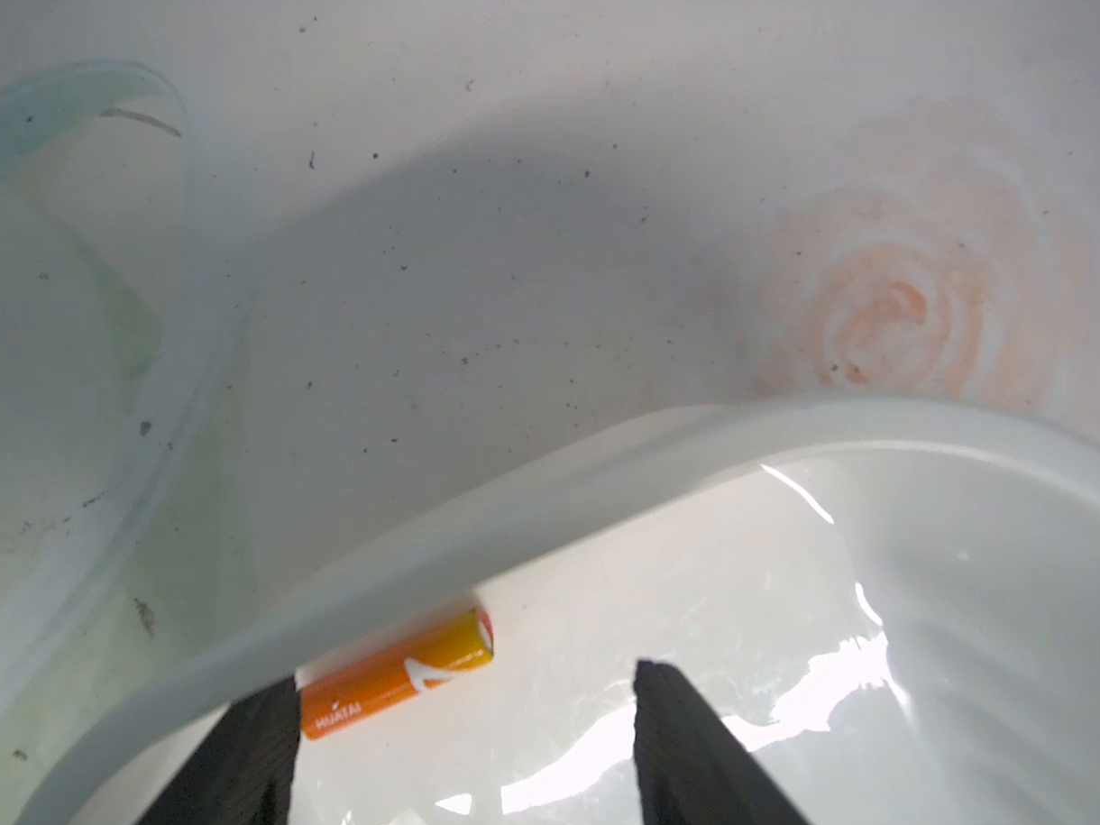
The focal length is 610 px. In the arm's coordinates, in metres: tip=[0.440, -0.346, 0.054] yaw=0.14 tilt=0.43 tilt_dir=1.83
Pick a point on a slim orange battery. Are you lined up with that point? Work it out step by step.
Slim orange battery: at (420, 664)
Where the gripper would land: (475, 572)
Error right in the image ≈ -0.011 m
Error up in the image ≈ -0.017 m
Image right, in the arm's axes = (cos(yaw), sin(yaw)) = (cos(0.14), sin(0.14)) = (0.990, 0.140)
Image up, in the arm's axes = (-sin(yaw), cos(yaw)) = (-0.140, 0.990)
Move = error right × image right + error up × image up = -0.011 × (0.990, 0.140) + (-0.017) × (-0.140, 0.990) = (-0.009, -0.018) m
Target = tip + move = (0.440, -0.346) + (-0.009, -0.018) = (0.431, -0.364) m
Length of the move = √((-0.009)² + (-0.018)²) = 0.02012 m
Lined up (within 0.02 m)? 0.02012 ≥ 0.02, so no
